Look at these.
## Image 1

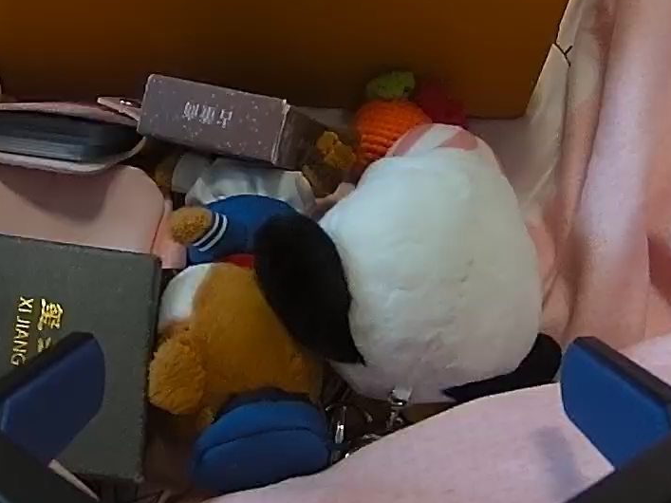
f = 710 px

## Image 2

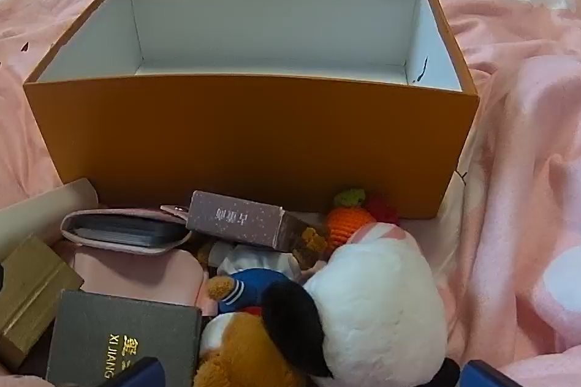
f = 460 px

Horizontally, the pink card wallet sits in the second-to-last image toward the left.
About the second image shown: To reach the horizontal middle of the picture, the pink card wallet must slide right.
